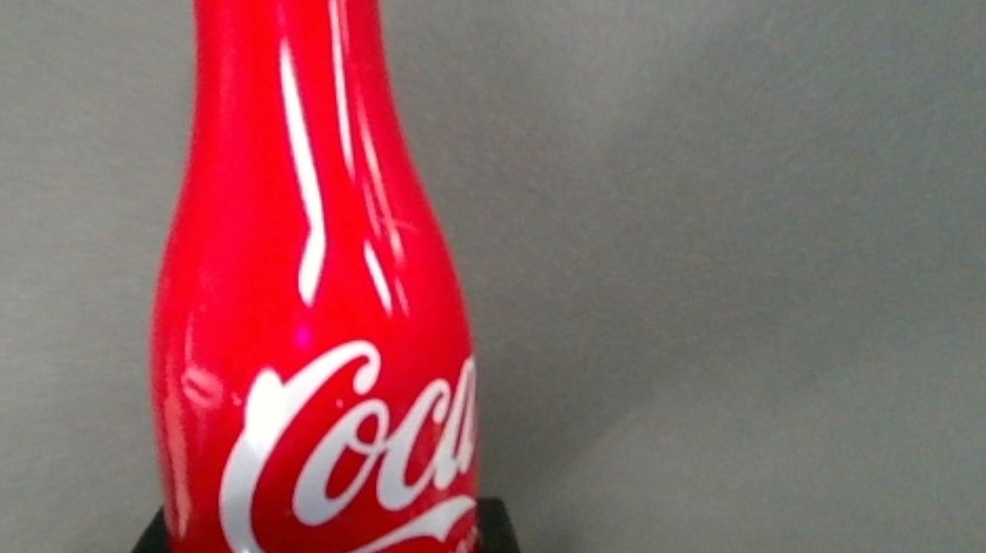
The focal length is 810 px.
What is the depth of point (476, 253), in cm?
18.6
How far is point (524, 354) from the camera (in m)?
0.190
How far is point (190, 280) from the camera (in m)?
0.107
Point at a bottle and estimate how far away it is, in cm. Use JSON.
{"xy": [312, 352], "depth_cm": 10.1}
